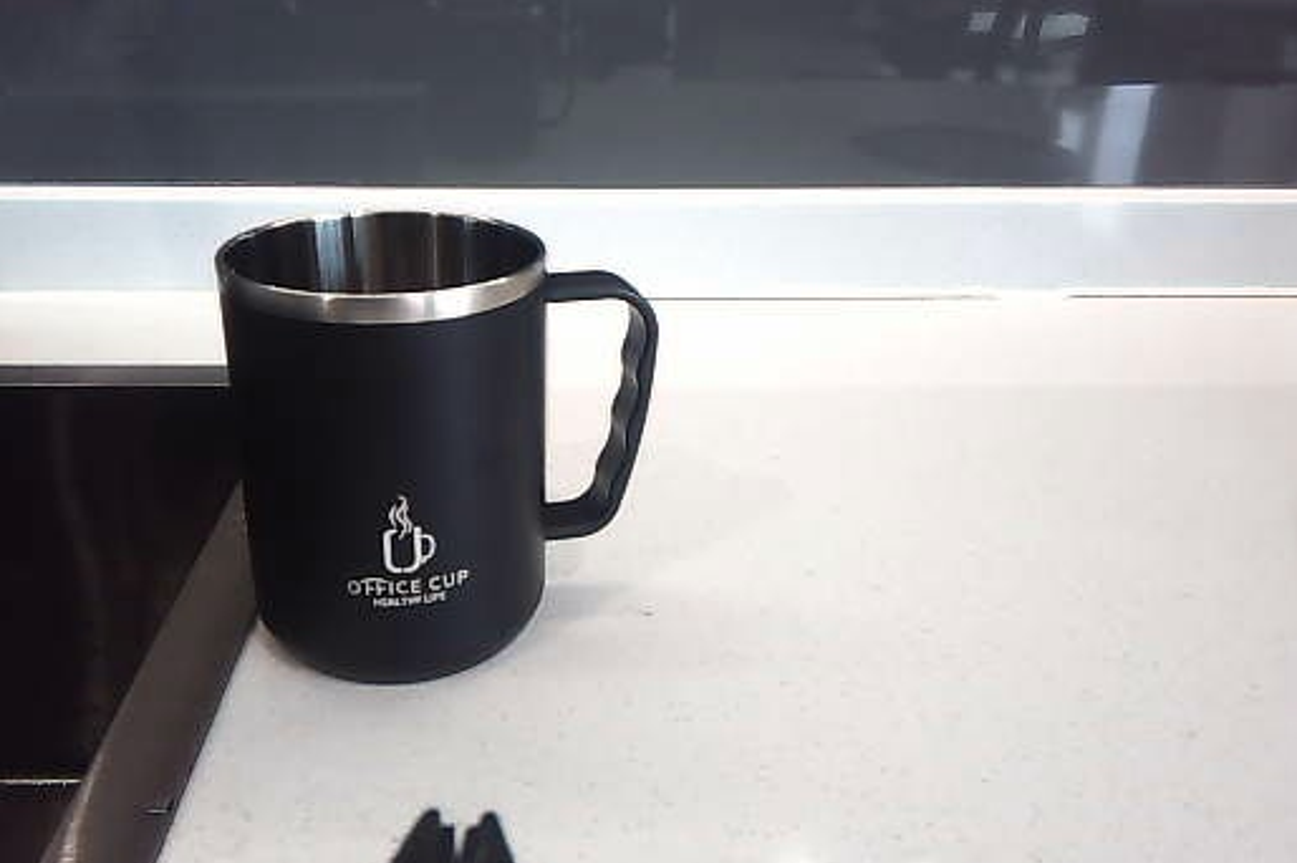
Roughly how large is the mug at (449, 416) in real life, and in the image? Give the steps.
Actual span ~ 12.8 cm
Edges: (427, 213), (477, 661)
Span in pixels = sqrt((477 - 427)**2 + (661 - 213)**2) = 451 px
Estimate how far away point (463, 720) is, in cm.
29.6
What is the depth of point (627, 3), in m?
0.581
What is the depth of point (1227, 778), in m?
0.279
